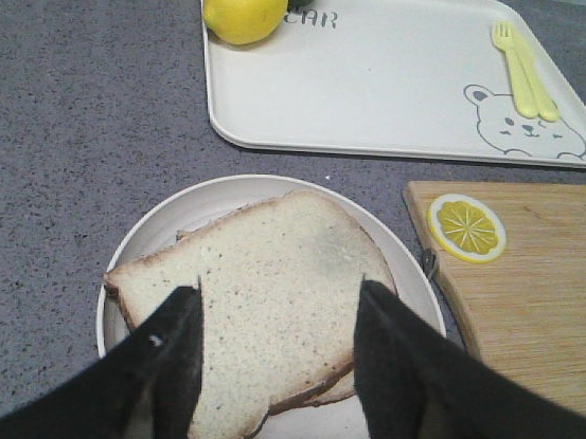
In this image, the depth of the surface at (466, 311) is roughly 348 mm.
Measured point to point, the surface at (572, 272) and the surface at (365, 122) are 199 mm apart.
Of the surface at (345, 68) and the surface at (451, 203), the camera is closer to the surface at (451, 203).
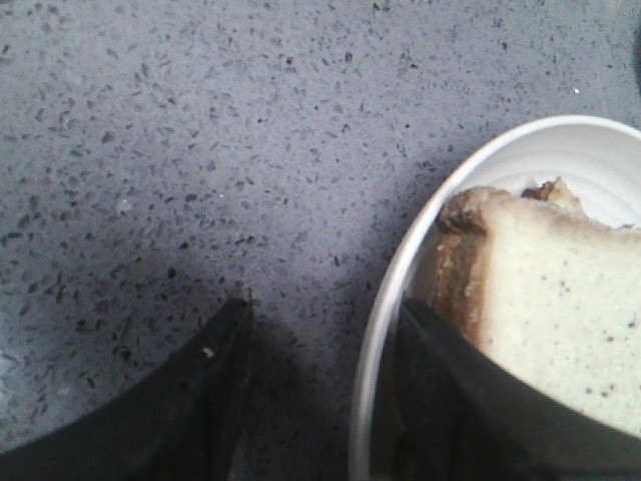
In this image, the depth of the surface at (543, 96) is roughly 196 mm.
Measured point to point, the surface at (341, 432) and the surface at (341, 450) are 5 mm apart.
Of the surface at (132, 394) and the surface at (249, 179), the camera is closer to the surface at (132, 394).
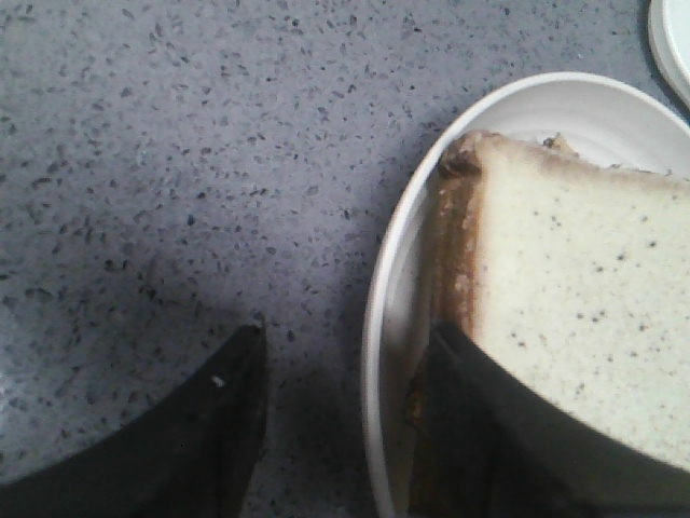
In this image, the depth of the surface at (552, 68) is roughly 217 mm.
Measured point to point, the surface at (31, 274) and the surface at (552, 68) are 198 mm apart.
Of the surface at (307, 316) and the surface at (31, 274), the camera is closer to the surface at (31, 274).
